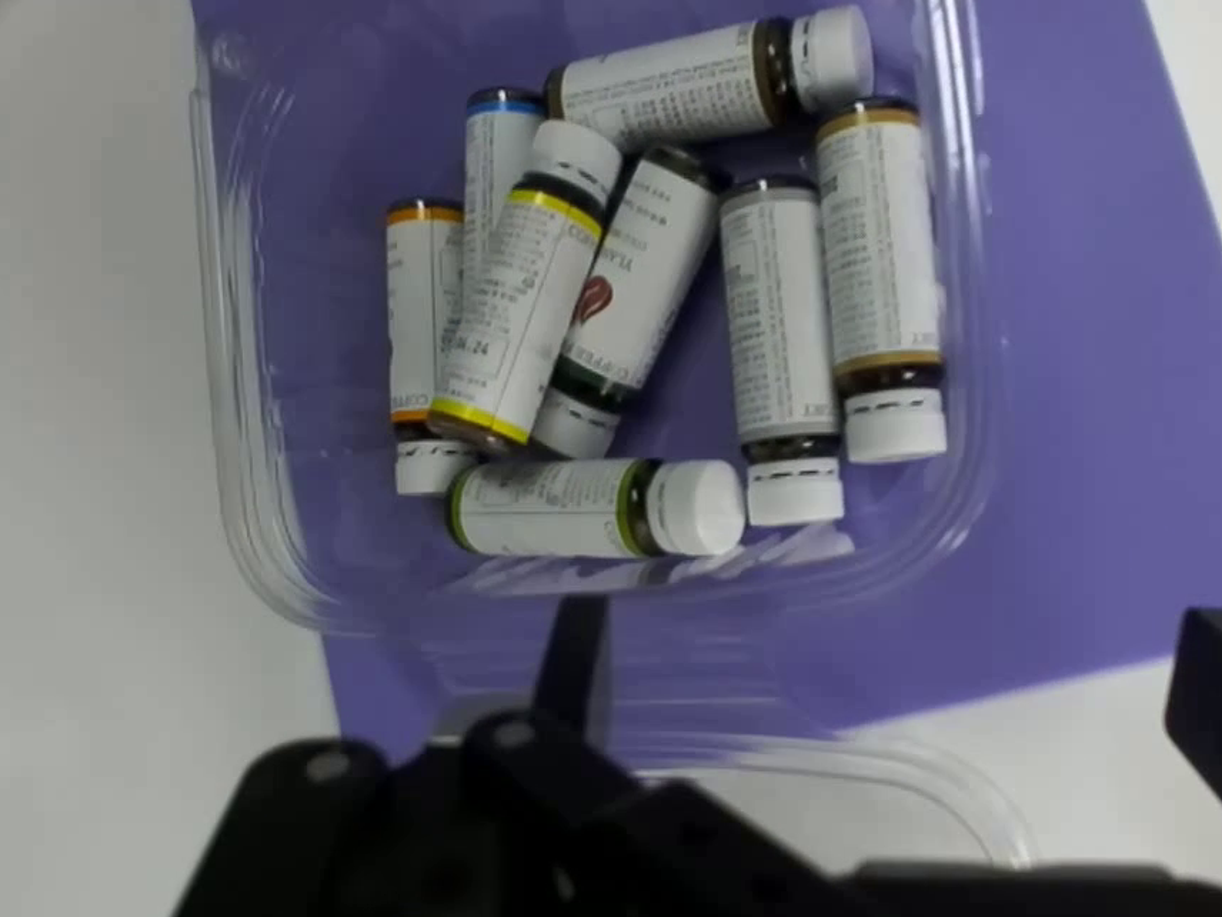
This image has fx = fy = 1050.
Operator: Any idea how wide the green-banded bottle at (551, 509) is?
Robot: 0.024m.
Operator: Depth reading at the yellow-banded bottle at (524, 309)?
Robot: 0.243m.
